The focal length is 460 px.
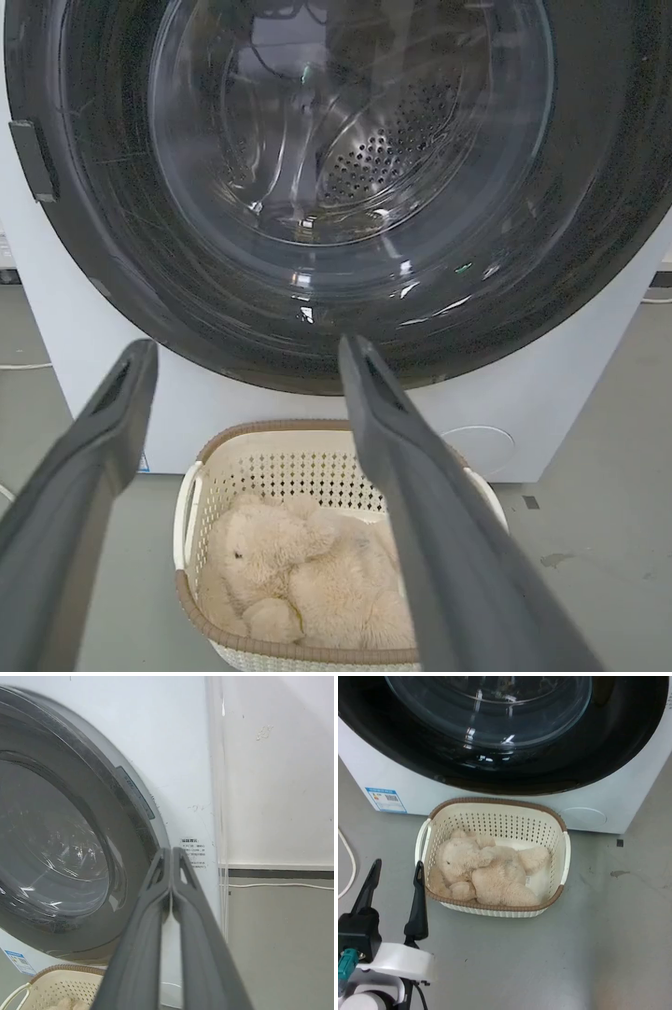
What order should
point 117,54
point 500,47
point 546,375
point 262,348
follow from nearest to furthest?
point 117,54, point 500,47, point 262,348, point 546,375

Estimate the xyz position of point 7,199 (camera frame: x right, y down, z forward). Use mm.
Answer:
(-285, -119, 353)

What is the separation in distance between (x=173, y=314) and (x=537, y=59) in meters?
0.35

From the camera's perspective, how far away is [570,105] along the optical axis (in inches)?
13.70

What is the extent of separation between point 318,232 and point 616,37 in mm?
259

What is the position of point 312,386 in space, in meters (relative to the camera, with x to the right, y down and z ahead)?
(-0.024, 0.051, 0.456)

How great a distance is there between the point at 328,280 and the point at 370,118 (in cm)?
15.1

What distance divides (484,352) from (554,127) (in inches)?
7.50

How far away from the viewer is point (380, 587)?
45.5 cm

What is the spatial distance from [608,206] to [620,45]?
0.11 m

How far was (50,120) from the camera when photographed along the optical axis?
30.0 cm

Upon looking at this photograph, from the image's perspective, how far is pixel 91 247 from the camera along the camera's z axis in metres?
0.36

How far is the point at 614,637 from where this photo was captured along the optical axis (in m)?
0.55

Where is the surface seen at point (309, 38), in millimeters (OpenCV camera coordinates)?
(-20, -230, 345)

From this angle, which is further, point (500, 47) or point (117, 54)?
point (500, 47)

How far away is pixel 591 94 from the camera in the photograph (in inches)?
13.17

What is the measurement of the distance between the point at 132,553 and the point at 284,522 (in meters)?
0.24

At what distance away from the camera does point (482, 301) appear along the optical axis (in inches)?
16.45

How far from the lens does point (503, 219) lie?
16.01 inches

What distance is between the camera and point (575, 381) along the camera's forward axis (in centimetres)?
54.0

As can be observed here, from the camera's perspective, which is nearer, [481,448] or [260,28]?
[260,28]

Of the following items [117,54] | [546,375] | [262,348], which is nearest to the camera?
[117,54]

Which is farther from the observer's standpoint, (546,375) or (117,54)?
(546,375)
